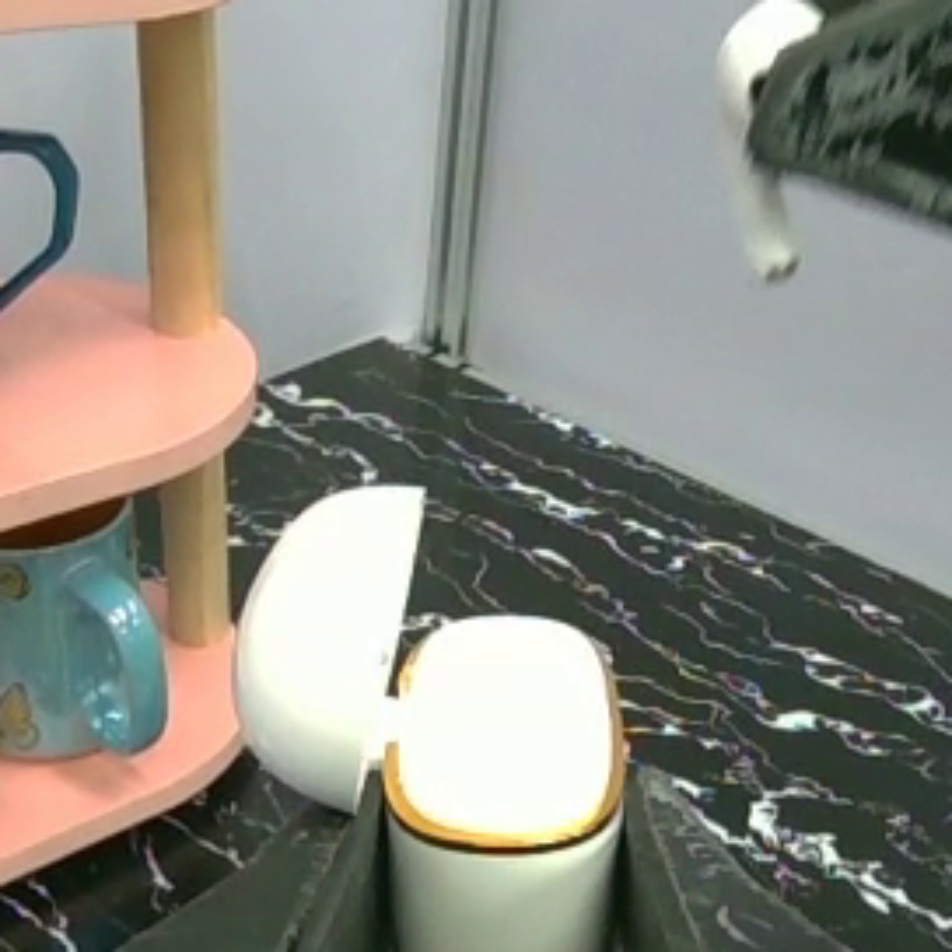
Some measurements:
Operator: Not the pixel distance, the real one: how far is the lid located at (x=330, y=649) from the earbud located at (x=768, y=36) (cm)? No need to be exact.
Robot: approximately 9 centimeters
Operator: Which is the more distant of the case and the earbud?
Robot: the earbud
Operator: Give the depth of the lid relative to the camera. Answer in cm. No need to be exact.
Robot: approximately 12 centimeters
